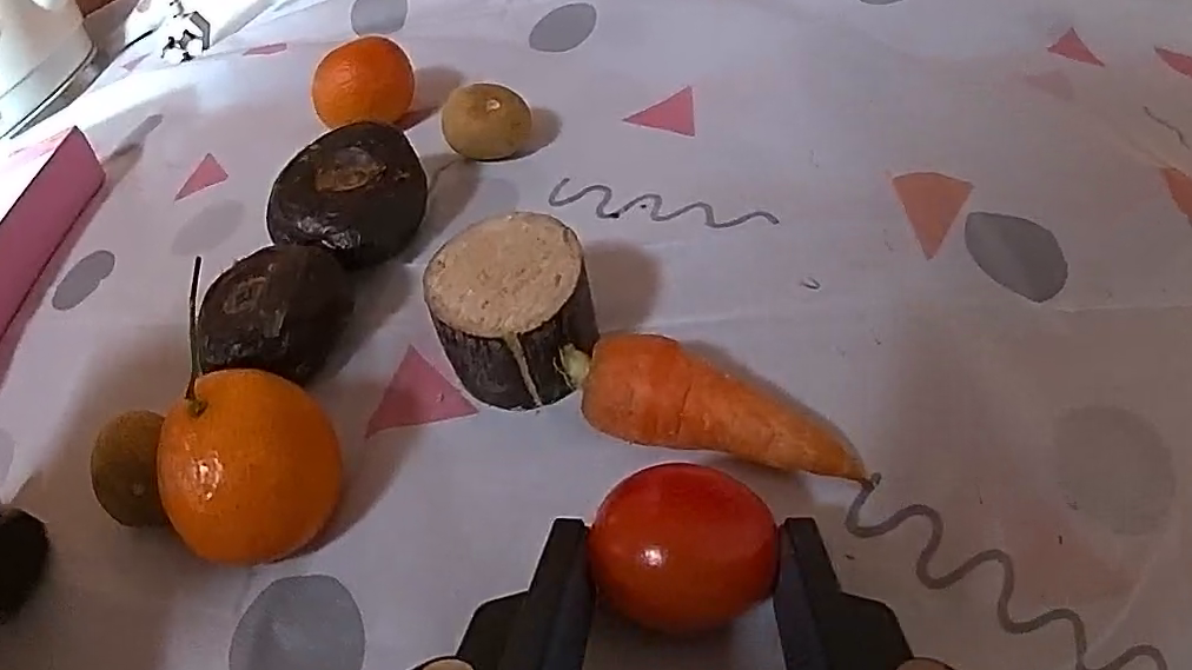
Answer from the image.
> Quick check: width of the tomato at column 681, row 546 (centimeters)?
Approx. 3.0 centimeters
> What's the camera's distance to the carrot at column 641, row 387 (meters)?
Approx. 0.137 meters
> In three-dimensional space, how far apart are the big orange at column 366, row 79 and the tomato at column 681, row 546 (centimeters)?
Approx. 20.3 centimeters
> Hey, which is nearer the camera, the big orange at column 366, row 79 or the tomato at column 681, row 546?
The tomato
